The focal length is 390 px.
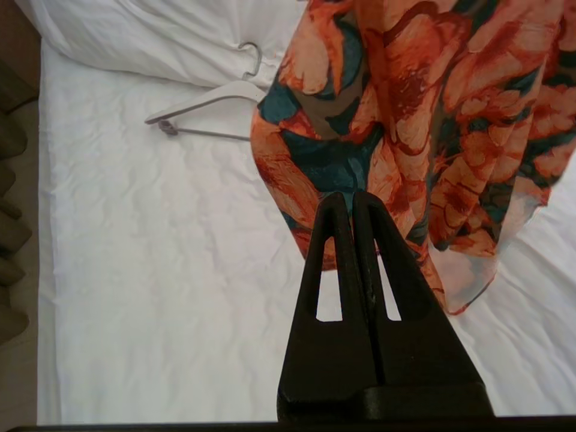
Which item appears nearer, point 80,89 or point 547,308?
point 547,308

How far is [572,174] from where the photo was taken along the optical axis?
752 millimetres

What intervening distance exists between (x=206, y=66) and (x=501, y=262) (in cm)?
79.2

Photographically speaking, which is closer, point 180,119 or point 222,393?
point 222,393

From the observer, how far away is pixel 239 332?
708mm

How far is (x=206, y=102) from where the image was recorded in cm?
96.8

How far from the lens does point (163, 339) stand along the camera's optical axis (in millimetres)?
723

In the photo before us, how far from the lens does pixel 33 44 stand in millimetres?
1750

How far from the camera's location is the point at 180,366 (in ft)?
2.270

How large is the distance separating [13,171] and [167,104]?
1.151m

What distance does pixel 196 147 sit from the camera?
3.119 feet

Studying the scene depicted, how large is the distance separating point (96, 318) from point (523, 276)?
2.613 feet

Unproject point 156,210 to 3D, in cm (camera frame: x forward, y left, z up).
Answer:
(87.5, 28.5, 1.1)

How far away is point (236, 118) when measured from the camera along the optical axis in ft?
3.168

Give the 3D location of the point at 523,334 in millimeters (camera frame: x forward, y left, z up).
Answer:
(622, -396, -200)

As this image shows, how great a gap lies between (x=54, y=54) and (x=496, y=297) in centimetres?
130.0

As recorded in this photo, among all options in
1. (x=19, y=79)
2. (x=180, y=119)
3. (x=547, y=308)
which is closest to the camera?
(x=547, y=308)
